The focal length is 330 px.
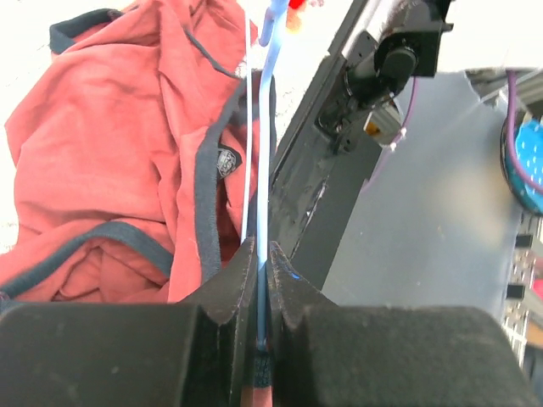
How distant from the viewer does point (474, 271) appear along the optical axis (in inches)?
22.27

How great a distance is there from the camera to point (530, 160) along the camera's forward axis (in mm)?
663

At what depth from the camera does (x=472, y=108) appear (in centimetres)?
63.5

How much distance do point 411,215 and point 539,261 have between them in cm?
35.9

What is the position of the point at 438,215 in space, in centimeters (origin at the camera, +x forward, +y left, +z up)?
(53.8, -28.2, -1.5)

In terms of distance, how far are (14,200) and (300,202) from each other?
0.939 ft

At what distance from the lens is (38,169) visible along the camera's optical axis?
24.0 centimetres

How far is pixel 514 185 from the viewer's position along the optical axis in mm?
630

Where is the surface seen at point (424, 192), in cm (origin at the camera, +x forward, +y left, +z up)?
(53.0, -25.6, 2.3)

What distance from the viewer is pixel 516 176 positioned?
61.9cm

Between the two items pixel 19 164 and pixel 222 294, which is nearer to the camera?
pixel 222 294

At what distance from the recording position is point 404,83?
394 mm

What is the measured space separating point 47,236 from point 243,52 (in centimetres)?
27.6

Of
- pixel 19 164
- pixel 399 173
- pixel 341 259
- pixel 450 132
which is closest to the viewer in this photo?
pixel 19 164

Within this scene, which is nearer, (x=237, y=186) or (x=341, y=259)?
(x=237, y=186)

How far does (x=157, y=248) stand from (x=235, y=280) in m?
0.183

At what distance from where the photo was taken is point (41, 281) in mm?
257

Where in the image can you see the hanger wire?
(264,170)
